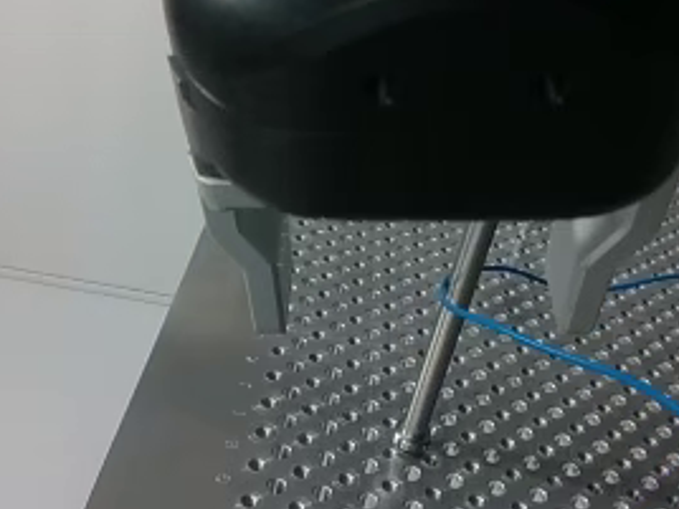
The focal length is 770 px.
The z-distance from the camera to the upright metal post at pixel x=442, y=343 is 33 cm.
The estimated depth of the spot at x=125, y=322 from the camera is 142 cm.
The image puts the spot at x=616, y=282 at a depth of 54 cm.
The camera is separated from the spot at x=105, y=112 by 129 cm.
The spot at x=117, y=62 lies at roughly 124 cm from the camera.
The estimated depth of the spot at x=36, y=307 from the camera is 141 cm.
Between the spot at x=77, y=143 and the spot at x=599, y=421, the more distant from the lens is the spot at x=77, y=143.
